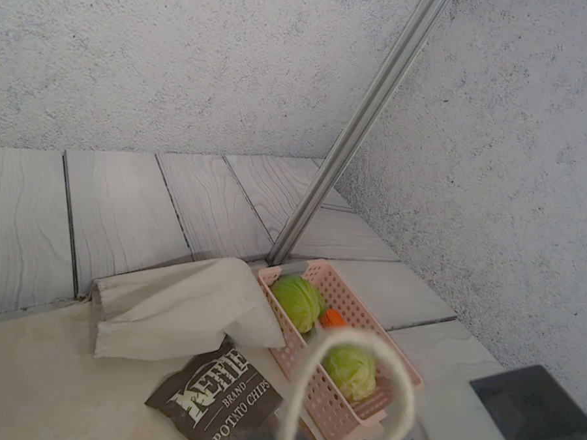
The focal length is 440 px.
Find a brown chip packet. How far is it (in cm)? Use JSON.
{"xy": [214, 397], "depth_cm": 58.7}
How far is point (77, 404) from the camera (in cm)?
52.8
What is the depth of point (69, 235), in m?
0.567
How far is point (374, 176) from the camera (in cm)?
86.5
